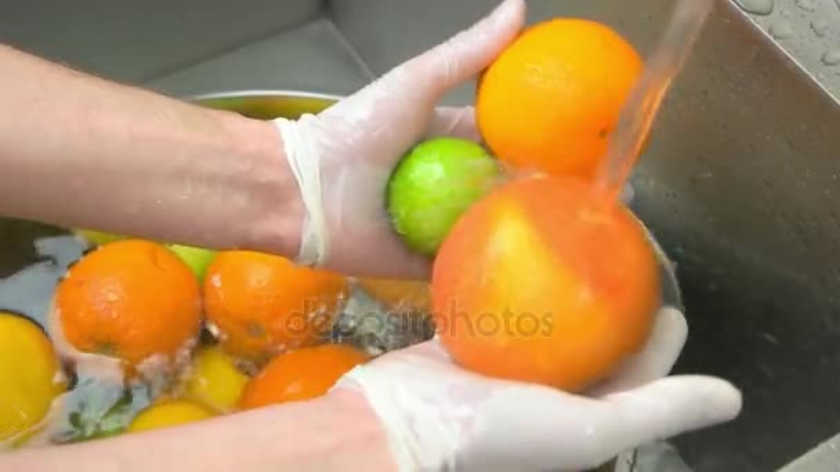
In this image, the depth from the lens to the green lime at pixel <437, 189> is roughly 74.7 centimeters.
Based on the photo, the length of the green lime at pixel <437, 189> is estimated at 5.4 centimeters.
